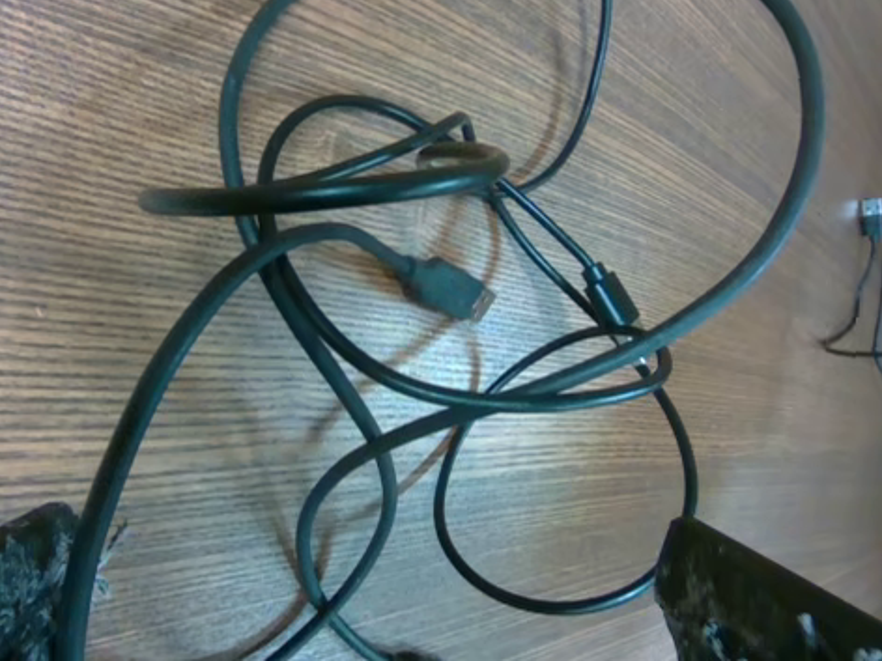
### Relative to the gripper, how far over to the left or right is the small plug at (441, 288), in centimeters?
2.0 cm to the right

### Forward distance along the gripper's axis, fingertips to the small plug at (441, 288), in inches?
4.2 in

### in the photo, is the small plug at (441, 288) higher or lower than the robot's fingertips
higher

